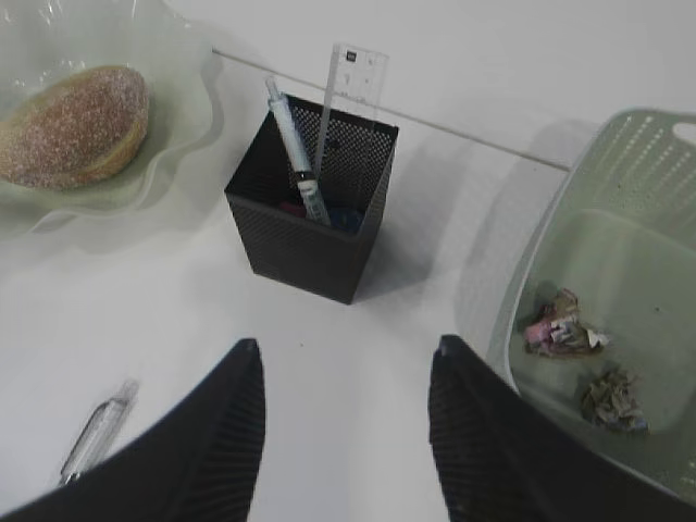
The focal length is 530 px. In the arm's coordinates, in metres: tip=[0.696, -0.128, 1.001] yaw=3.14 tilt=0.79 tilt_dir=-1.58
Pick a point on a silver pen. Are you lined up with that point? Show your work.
Silver pen: pixel (100, 430)
Spot straight below the gripper: (338, 408)
Error right in the image ~ -0.138 m
Error up in the image ~ -0.009 m
Image right, in the arm's axes = (cos(yaw), sin(yaw)) = (cos(3.14), sin(3.14)) = (-1.000, 0.002)
Image up, in the arm's axes = (-sin(yaw), cos(yaw)) = (-0.002, -1.000)
Move = error right * image right + error up * image up = -0.138 * (-1.000, 0.002) + (-0.009) * (-0.002, -1.000) = (0.138, 0.009) m
New position = tip + move = (0.696, -0.128) + (0.138, 0.009) = (0.834, -0.119) m
Distance to move = sqrt(0.138**2 + 0.009**2) = 0.138 m
Lined up (within 0.02 m)? 0.138 >= 0.02, so no
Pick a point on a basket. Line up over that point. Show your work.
Basket: pixel (306, 255)
Spot straight below the gripper: (338, 408)
Error right in the image ~ -0.018 m
Error up in the image ~ 0.080 m
Image right, in the arm's axes = (cos(yaw), sin(yaw)) = (cos(3.14), sin(3.14)) = (-1.000, 0.002)
Image up, in the arm's axes = (-sin(yaw), cos(yaw)) = (-0.002, -1.000)
Move = error right * image right + error up * image up = -0.018 * (-1.000, 0.002) + 0.080 * (-0.002, -1.000) = (0.018, -0.080) m
New position = tip + move = (0.696, -0.128) + (0.018, -0.080) = (0.714, -0.208) m
Distance to move = sqrt(0.018**2 + (-0.080)**2) = 0.082 m
Lined up already (within 0.02 m)? 0.082 >= 0.02, so no
